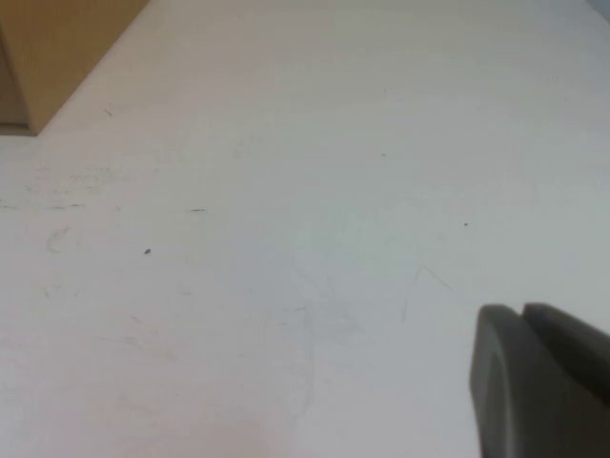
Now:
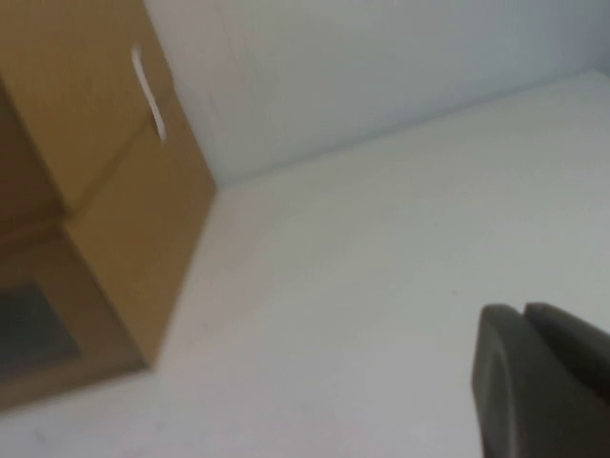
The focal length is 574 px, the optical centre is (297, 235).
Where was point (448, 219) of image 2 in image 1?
[400, 93]
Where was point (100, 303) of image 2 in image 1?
out of view
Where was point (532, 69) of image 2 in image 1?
out of view
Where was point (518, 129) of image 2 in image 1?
[492, 27]
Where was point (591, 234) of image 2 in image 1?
[533, 143]
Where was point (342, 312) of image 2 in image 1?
[269, 153]
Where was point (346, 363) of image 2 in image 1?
[261, 201]
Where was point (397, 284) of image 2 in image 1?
[333, 141]
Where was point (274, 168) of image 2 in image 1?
out of view
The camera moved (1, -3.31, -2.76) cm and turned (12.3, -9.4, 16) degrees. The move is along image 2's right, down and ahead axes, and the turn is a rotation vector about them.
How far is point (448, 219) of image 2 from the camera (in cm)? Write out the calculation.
Match in image 1: (400, 93)
Lens distortion: small
Corrected for the turn = (400, 93) rotated by (-12.3, 9.4, -16) degrees = (468, 179)
Shift in y = 179 − 219 = -40 px
Pixels from centre = 179 − 235 = -56 px
Depth = (focal length × move down − pixels from centre × move ahead) ÷ shift = (574 × (-3.31) − (-56) × (-2.76)) ÷ (-40) = (-1899.94 − 154.56) ÷ (-40) = -2054.5 ÷ (-40) = 51.4 cm
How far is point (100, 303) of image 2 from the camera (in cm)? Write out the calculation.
Match in image 1: out of view, so can't triangulate
Depth ≈ 45.8 cm
